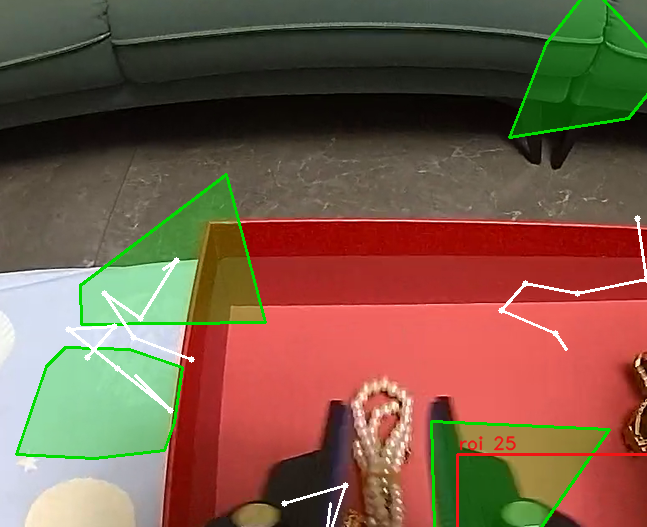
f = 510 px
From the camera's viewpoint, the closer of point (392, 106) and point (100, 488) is point (100, 488).
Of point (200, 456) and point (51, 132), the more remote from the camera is point (51, 132).
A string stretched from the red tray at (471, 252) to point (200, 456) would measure 12 cm.
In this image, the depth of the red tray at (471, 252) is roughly 19 cm.
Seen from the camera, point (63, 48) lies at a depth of 61 cm.
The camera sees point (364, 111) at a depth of 99 cm.
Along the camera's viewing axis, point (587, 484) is 16 cm out.
